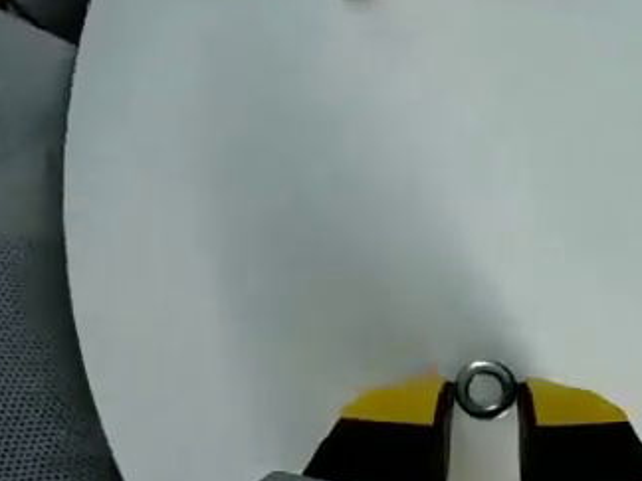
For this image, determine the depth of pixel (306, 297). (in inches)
Roughly 5.8 in.
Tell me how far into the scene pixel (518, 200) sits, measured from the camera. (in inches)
Roughly 5.2 in.
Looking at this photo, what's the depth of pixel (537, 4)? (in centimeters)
Roughly 15.2 cm.
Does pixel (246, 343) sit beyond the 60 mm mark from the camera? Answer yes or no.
Yes.
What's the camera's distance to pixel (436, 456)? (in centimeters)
Roughly 7.9 cm.
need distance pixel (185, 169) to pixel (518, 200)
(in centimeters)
Roughly 14.0 cm.
